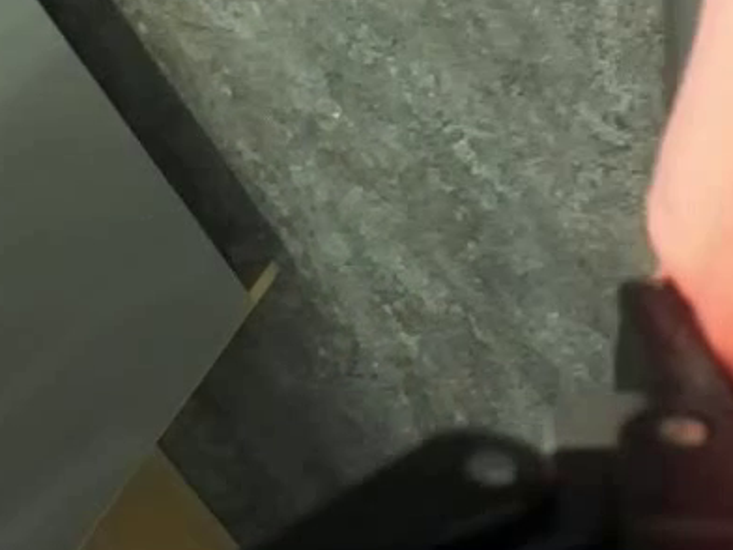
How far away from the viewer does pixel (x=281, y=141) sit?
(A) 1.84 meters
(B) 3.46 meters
A
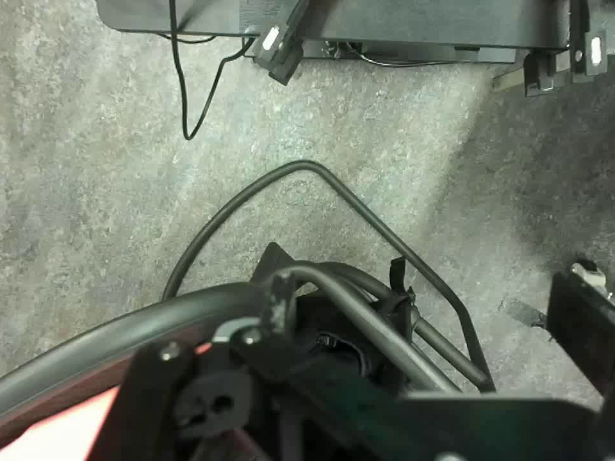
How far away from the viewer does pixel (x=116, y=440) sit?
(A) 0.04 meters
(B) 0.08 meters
B
